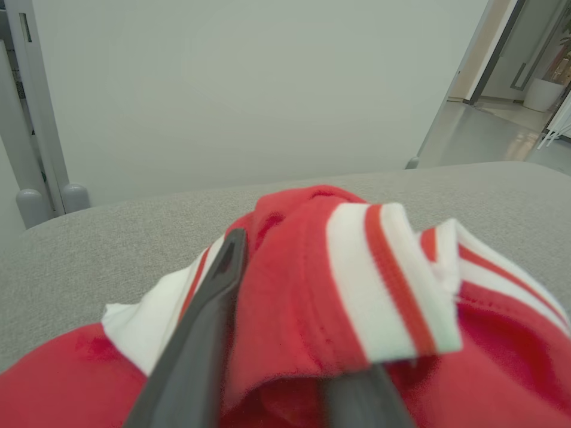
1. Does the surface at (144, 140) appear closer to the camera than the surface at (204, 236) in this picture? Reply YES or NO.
NO
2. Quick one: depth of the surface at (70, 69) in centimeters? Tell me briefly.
The camera is 42.8 centimetres from the surface at (70, 69).
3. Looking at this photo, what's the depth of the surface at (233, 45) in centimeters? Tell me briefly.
It's roughly 53.3 centimetres from the lens.
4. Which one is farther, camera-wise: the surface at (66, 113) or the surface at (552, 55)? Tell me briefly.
The farther one is the surface at (552, 55).
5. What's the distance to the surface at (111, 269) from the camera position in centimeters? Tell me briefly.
Close to 22.0 centimetres.
